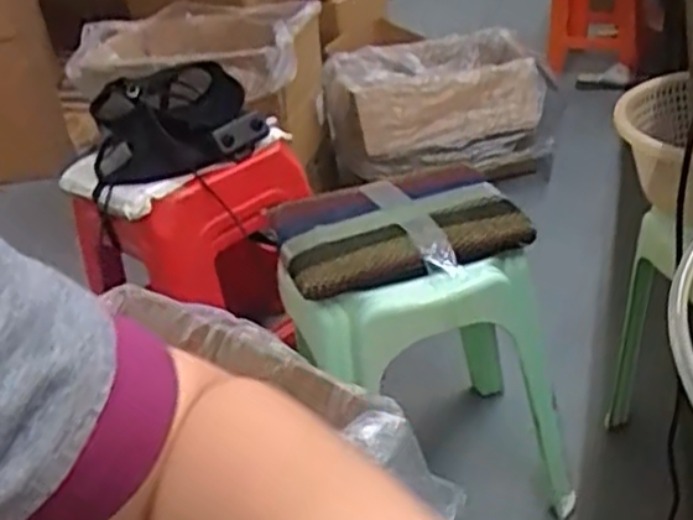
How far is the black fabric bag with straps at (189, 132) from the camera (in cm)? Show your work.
Edge pixels: (95, 164), (268, 126)
Physical size ~ 28.4 cm
Apparent size = sqrt((268 - 95)**2 + (164 - 126)**2) = 177 px
Focal length ~ 840 px
Distance = focal length * physical size / apparent size = 840 * 28.4 / 177 = 134.8 cm
